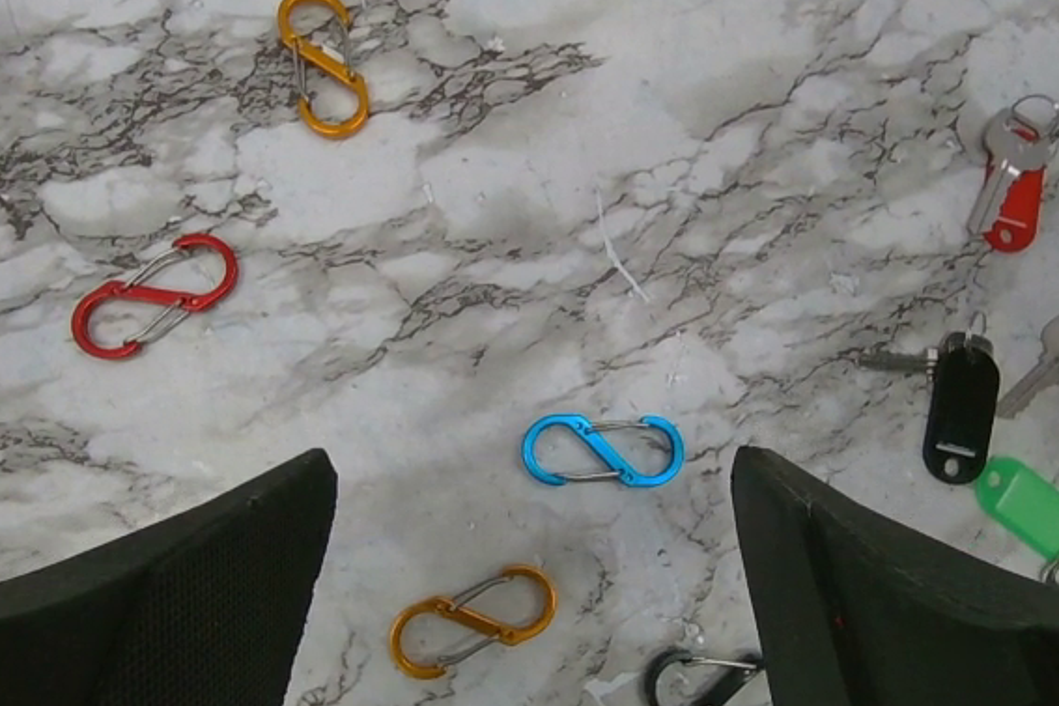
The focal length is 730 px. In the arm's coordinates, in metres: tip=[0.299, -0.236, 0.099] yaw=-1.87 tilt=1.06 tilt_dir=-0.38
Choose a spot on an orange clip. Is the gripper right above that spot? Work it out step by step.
Orange clip: pixel (471, 619)
Where the gripper would land: (506, 481)
Offset right in the image ≈ -0.010 m
Offset up in the image ≈ -0.041 m
Image right, in the arm's axes = (cos(yaw), sin(yaw)) = (cos(-1.87), sin(-1.87)) = (-0.295, -0.956)
Image up, in the arm's axes = (-sin(yaw), cos(yaw)) = (0.956, -0.295)
Move = offset right × image right + offset up × image up = -0.010 × (-0.295, -0.956) + (-0.041) × (0.956, -0.295) = (-0.036, 0.022) m
New position = tip + move = (0.299, -0.236) + (-0.036, 0.022) = (0.263, -0.214) m
Length of the move = √((-0.036)² + 0.022²) = 0.042 m
Lined up (within 0.02 m)? 0.042 ≥ 0.02, so no
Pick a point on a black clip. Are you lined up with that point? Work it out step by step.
Black clip: pixel (703, 686)
Where the gripper would land: (506, 481)
Offset right in the image ≈ 0.062 m
Offset up in the image ≈ -0.065 m
Image right, in the arm's axes = (cos(yaw), sin(yaw)) = (cos(-1.87), sin(-1.87)) = (-0.295, -0.956)
Image up, in the arm's axes = (-sin(yaw), cos(yaw)) = (0.956, -0.295)
Move = offset right × image right + offset up × image up = 0.062 × (-0.295, -0.956) + (-0.065) × (0.956, -0.295) = (-0.080, -0.040) m
New position = tip + move = (0.299, -0.236) + (-0.080, -0.040) = (0.219, -0.276) m
Length of the move = √((-0.080)² + (-0.040)²) = 0.089 m
Lined up (within 0.02 m)? 0.089 ≥ 0.02, so no
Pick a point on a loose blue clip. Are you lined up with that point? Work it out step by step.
Loose blue clip: pixel (600, 451)
Where the gripper would land: (506, 481)
Offset right in the image ≈ 0.028 m
Offset up in the image ≈ 0.010 m
Image right, in the arm's axes = (cos(yaw), sin(yaw)) = (cos(-1.87), sin(-1.87)) = (-0.295, -0.956)
Image up, in the arm's axes = (-sin(yaw), cos(yaw)) = (0.956, -0.295)
Move = offset right × image right + offset up × image up = 0.028 × (-0.295, -0.956) + 0.010 × (0.956, -0.295) = (0.001, -0.030) m
New position = tip + move = (0.299, -0.236) + (0.001, -0.030) = (0.300, -0.266) m
Length of the move = √(0.001² + (-0.030)²) = 0.030 m
Lined up (within 0.02 m)? 0.030 ≥ 0.02, so no
